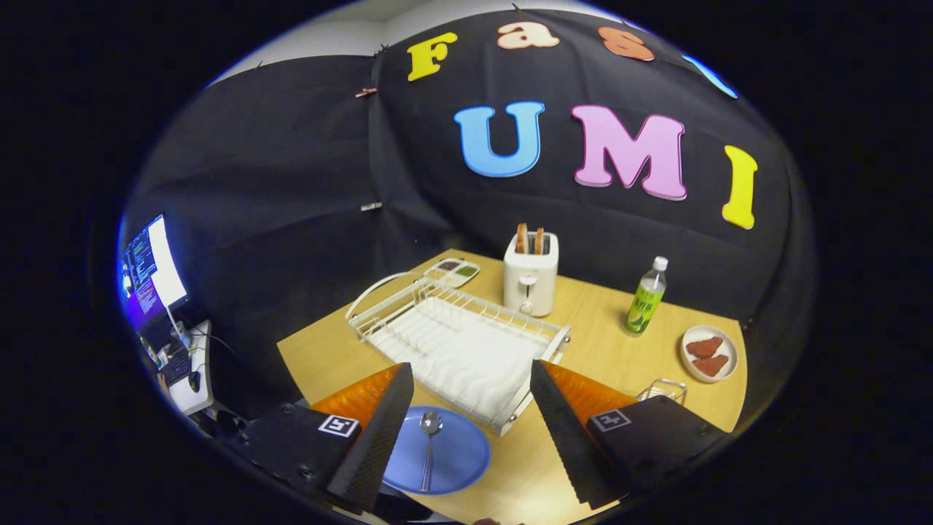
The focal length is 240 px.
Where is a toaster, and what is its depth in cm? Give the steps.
Position in the image: (529, 268)
Edges: (504, 273), (556, 274)
Span in pixels = √((556 - 504)² + (274 - 273)²) = 52 px
Actual span ≈ 11.1 cm
Depth = focal length × actual span / span in pixels = 240 × 11.1 / 52 = 51.2 cm
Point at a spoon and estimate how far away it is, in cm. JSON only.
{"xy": [432, 424], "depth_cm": 29.1}
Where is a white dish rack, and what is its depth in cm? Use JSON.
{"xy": [468, 341], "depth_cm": 48.1}
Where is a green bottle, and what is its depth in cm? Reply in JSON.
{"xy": [652, 285], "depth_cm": 37.6}
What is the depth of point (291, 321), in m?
0.765
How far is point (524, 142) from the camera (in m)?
0.614
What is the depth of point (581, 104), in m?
0.454
